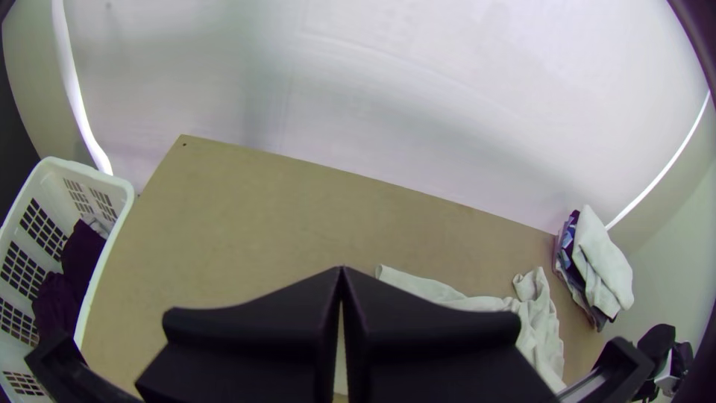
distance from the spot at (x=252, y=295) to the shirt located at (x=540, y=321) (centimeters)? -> ~51.3 centimeters
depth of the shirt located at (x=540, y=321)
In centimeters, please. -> It's about 34.8 centimeters away.
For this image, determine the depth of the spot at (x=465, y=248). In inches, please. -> 17.3 inches.
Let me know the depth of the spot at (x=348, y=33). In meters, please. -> Close to 0.340 meters.
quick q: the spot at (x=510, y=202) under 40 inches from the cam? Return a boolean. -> true
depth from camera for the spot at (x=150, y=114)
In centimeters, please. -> The depth is 42.9 centimeters.
